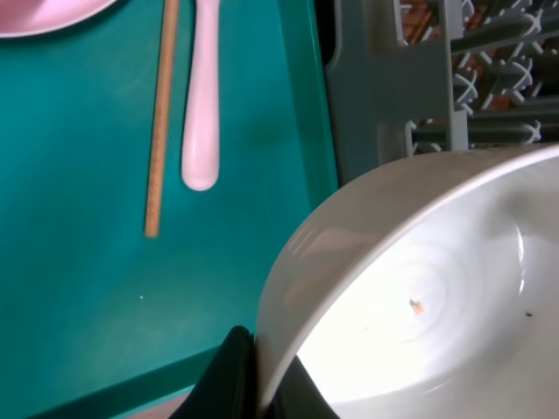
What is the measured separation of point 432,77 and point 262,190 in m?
0.117

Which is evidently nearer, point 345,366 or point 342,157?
point 345,366

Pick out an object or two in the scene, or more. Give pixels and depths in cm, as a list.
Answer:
- teal tray (25, 256): 19.5 cm
- white bowl (431, 279): 11.9 cm

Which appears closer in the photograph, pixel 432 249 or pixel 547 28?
pixel 432 249

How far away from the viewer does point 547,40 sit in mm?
312

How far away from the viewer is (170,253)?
8.89 inches

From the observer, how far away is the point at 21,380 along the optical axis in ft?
0.671

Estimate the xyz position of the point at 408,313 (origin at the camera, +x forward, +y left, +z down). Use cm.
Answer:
(12.2, -4.0, 3.3)

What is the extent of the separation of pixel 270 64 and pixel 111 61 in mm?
92

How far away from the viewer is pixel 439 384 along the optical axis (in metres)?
0.132

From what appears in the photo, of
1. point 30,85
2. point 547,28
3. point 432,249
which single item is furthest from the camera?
point 547,28

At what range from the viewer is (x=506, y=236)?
0.391 ft

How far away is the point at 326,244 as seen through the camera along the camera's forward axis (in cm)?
7.9

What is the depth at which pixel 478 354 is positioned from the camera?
132mm

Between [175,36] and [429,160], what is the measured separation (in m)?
0.168

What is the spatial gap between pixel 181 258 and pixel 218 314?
4.7cm

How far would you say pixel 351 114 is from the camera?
227 millimetres

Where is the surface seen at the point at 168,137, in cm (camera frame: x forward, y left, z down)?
(21.3, 6.4, -4.1)
